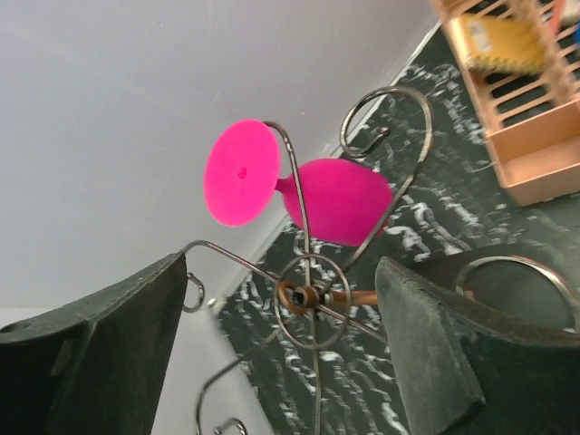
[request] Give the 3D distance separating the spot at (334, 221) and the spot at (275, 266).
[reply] 374 millimeters
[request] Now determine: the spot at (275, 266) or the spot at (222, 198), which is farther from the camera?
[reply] The spot at (275, 266)
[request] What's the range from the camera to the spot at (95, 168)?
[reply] 472 millimeters
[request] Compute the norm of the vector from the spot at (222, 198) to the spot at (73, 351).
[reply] 190 millimeters
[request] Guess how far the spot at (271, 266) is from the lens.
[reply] 678 millimeters
